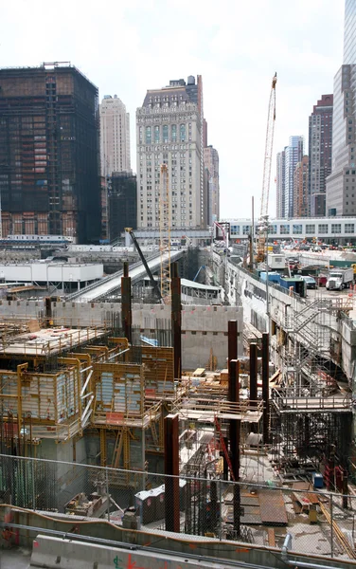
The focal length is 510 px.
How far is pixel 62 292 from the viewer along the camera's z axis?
79375 millimetres

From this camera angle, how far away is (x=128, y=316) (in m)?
30.1

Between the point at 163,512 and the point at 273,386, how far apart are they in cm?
1544

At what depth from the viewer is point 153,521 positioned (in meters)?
13.2

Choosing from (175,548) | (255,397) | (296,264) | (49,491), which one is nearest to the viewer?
(175,548)

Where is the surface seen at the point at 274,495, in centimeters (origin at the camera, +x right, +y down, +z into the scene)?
(340, 746, 1795)

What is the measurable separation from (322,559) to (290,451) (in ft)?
42.5

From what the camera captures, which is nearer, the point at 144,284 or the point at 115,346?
the point at 115,346

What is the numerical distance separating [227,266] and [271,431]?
51.1 m

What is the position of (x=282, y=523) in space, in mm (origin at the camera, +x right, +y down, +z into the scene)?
(3303, 7548, 16016)

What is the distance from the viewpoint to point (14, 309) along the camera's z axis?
4334 cm

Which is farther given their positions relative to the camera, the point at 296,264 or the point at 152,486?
the point at 296,264

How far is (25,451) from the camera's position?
15.8 metres

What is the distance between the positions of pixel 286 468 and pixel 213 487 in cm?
585

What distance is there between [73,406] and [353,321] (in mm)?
13651

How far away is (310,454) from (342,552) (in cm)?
832

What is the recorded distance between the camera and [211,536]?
1285cm

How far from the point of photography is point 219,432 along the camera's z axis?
18.7 metres

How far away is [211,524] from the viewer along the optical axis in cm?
1398

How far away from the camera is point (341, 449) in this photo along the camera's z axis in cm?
2161

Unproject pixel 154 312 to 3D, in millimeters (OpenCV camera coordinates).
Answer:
(-1823, 2196, 39875)

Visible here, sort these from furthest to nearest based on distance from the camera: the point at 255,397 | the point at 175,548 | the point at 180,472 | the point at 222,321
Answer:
1. the point at 222,321
2. the point at 255,397
3. the point at 180,472
4. the point at 175,548

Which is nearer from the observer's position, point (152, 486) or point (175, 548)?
point (175, 548)
